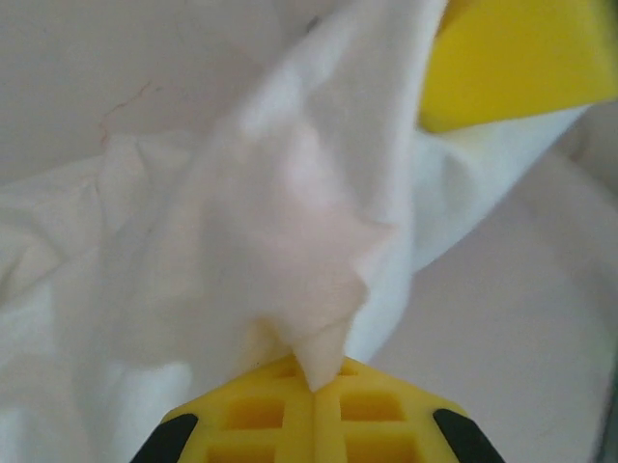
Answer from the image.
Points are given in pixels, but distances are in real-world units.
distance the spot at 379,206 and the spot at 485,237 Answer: About 343 mm, straight-line.
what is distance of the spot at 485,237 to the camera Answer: It's roughly 383 mm from the lens.
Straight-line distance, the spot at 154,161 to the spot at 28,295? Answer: 134 mm or so.
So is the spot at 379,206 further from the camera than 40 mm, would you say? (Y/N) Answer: Y.
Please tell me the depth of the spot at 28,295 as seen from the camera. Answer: Its depth is about 205 mm.
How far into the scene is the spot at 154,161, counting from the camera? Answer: Depth: 300 mm.
